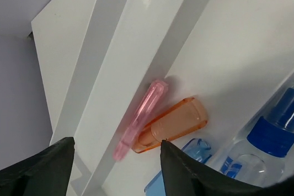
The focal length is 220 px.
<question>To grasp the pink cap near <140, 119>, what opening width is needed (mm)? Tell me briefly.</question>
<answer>Somewhere near 13mm.</answer>
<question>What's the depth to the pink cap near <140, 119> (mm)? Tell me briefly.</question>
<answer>It's 198mm away.</answer>
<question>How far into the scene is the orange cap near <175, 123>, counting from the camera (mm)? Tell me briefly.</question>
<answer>I'd estimate 183mm.</answer>
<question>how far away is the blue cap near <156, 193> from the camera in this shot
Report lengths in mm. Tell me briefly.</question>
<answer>Looks like 204mm.</answer>
